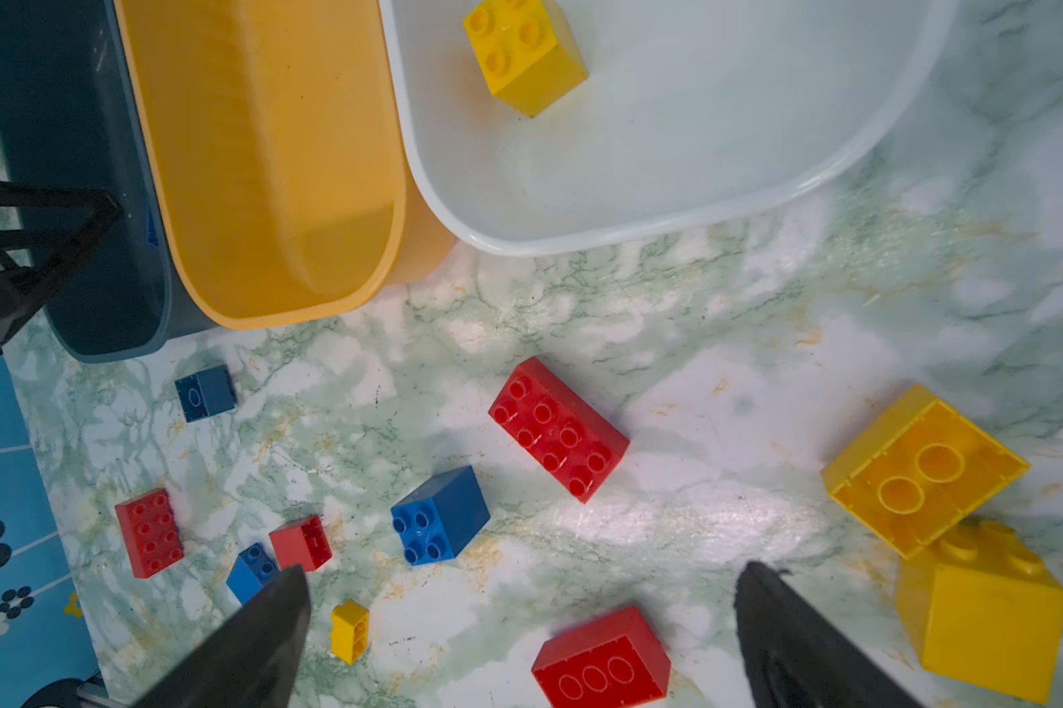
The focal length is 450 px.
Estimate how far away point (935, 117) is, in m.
0.16
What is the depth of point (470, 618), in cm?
28.4
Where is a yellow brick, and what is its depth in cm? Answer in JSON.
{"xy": [517, 30], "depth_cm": 17.1}
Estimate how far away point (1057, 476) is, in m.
0.16
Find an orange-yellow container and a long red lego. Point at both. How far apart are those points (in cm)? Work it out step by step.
Orange-yellow container: at (302, 221), depth: about 28.8 cm
Long red lego: at (545, 416), depth: about 21.6 cm
Difference across the image: about 18.3 cm
Depth difference = 28.8 - 21.6 = 7.2 cm
Straight-line distance = sqrt(difference across the image^2 + depth difference^2) = sqrt(18.3^2 + 7.2^2) = 19.7 cm
